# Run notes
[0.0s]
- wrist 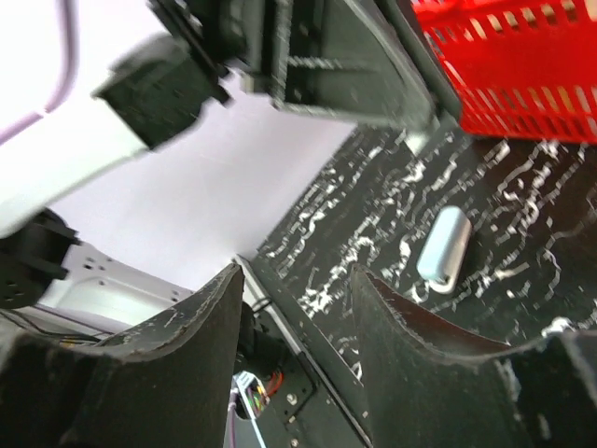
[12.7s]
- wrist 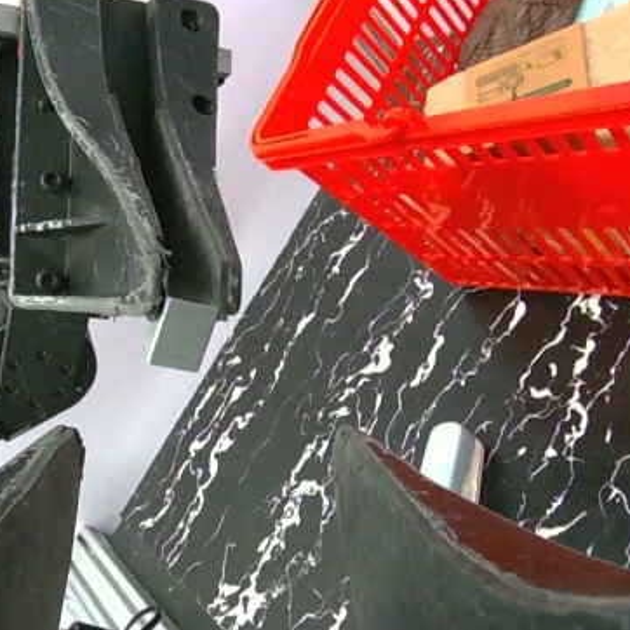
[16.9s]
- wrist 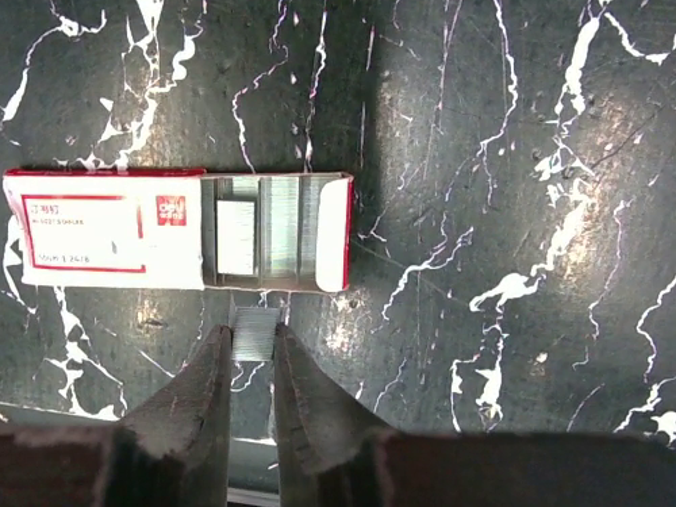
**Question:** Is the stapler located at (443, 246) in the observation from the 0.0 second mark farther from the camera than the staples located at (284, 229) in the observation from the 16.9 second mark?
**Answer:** Yes

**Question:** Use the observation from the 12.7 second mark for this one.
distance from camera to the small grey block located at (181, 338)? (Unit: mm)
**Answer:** 153 mm

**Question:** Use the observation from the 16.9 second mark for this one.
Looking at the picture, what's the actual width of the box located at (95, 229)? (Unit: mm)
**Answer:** 40 mm

